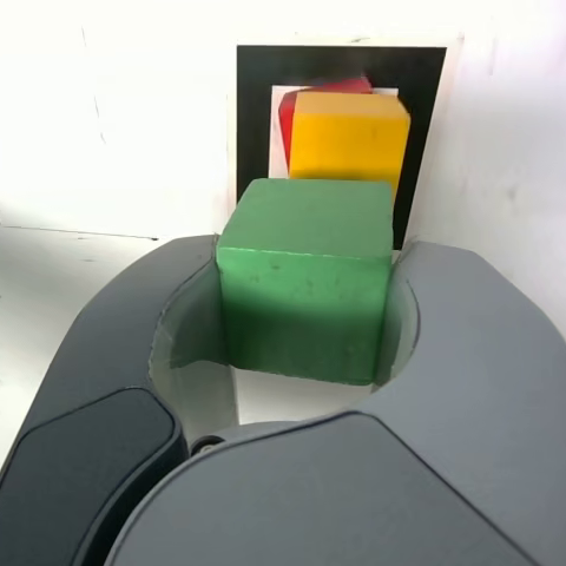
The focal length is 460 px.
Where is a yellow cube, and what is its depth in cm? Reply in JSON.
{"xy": [348, 135], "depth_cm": 16.0}
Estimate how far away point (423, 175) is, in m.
0.242
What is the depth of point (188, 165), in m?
0.262
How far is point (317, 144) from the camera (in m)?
0.164
